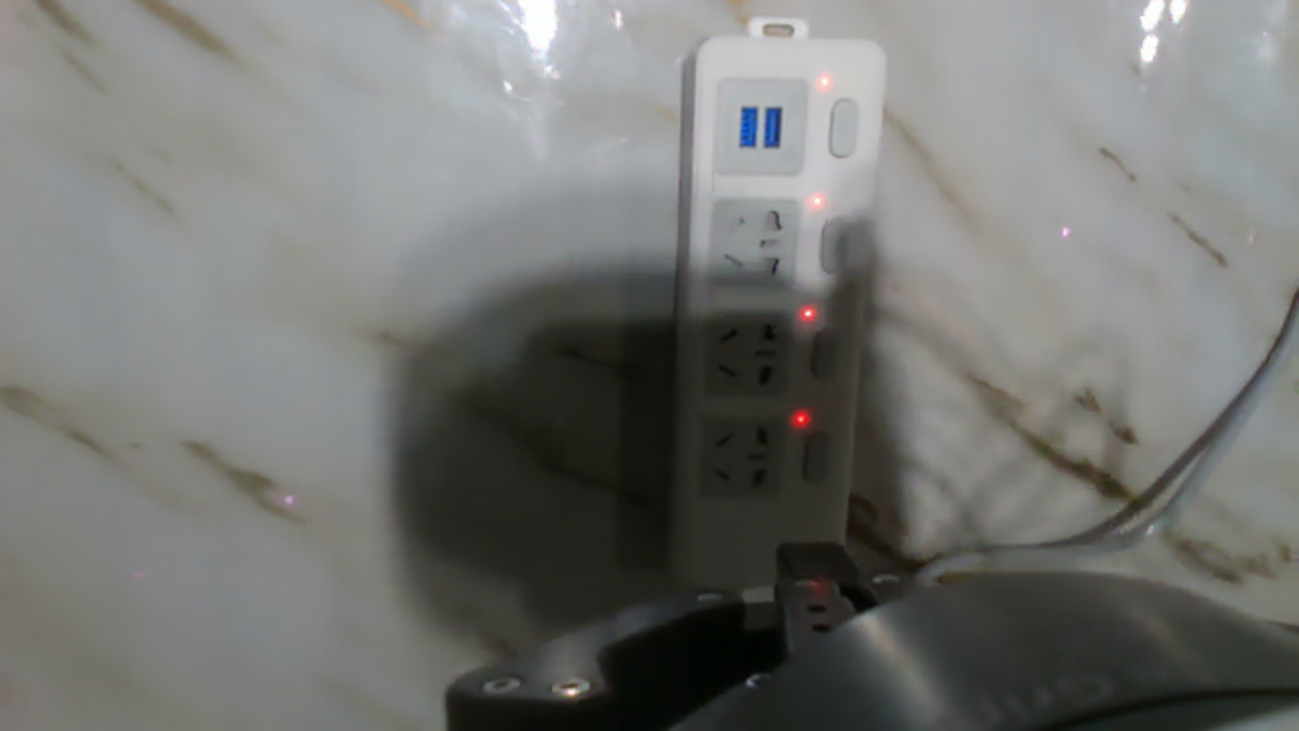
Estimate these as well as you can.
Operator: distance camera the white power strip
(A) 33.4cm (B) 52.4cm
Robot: A
